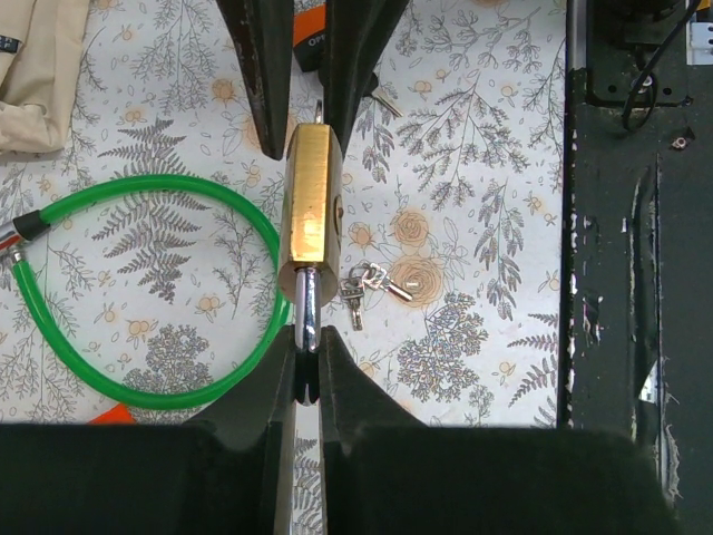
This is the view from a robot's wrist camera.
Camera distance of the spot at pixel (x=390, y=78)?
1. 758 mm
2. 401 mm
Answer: 2. 401 mm
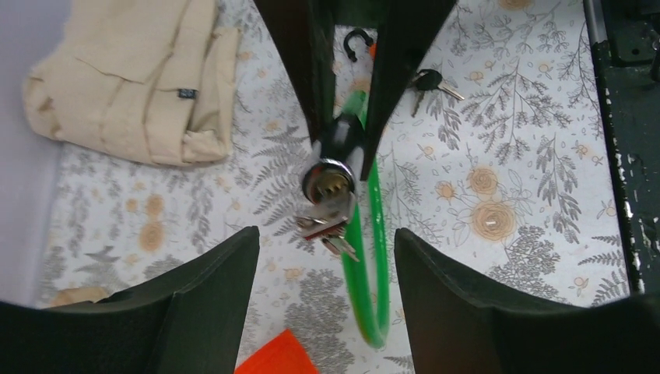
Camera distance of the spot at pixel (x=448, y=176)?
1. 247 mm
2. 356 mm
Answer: 2. 356 mm
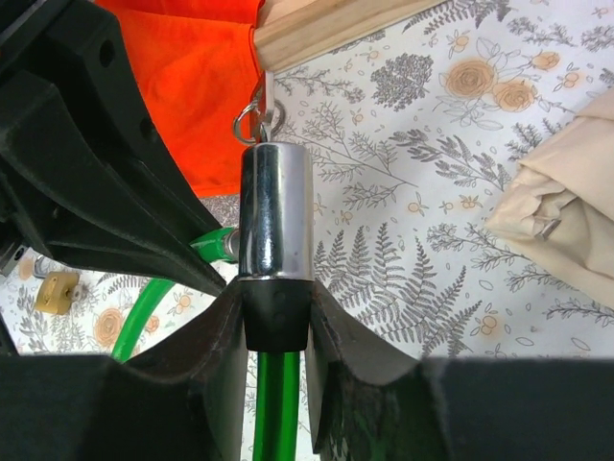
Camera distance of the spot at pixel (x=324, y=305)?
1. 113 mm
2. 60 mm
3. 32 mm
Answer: 1. 113 mm
